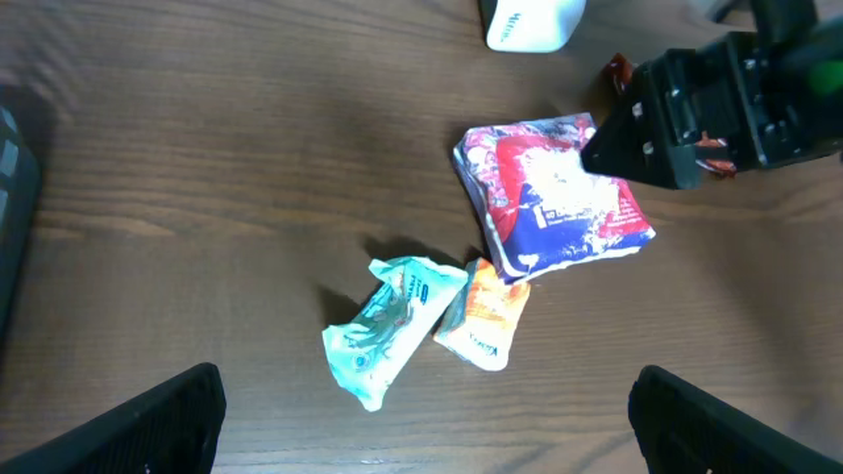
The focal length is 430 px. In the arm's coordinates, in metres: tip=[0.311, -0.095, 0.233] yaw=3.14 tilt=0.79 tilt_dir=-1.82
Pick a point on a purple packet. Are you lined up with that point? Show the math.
Purple packet: at (560, 215)
Spot straight below the gripper: (351, 375)
Gap right in the picture ~ 0.149 m
Gap up in the picture ~ 0.117 m
Picture right, in the arm's axes = (cos(yaw), sin(yaw)) = (cos(3.14), sin(3.14)) = (-1.000, 0.002)
Picture up, in the arm's axes = (-sin(yaw), cos(yaw)) = (-0.002, -1.000)
Move = gap right * picture right + gap up * picture up = 0.149 * (-1.000, 0.002) + 0.117 * (-0.002, -1.000) = (-0.149, -0.117) m
Target = tip + move = (0.311, -0.095) + (-0.149, -0.117) = (0.162, -0.212) m
Length of the move = sqrt((-0.149)**2 + (-0.117)**2) = 0.189 m
Lined up (within 0.02 m)? 0.189 >= 0.02, so no
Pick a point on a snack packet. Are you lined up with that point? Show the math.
Snack packet: at (370, 344)
Spot straight below the gripper: (351, 375)
Gap right in the picture ~ 0.012 m
Gap up in the picture ~ 0.021 m
Picture right, in the arm's axes = (cos(yaw), sin(yaw)) = (cos(3.14), sin(3.14)) = (-1.000, 0.002)
Picture up, in the arm's axes = (-sin(yaw), cos(yaw)) = (-0.002, -1.000)
Move = gap right * picture right + gap up * picture up = 0.012 * (-1.000, 0.002) + 0.021 * (-0.002, -1.000) = (-0.012, -0.021) m
Target = tip + move = (0.311, -0.095) + (-0.012, -0.021) = (0.299, -0.116) m
Length of the move = sqrt((-0.012)**2 + (-0.021)**2) = 0.024 m
Lined up (within 0.02 m)? 0.024 >= 0.02, so no
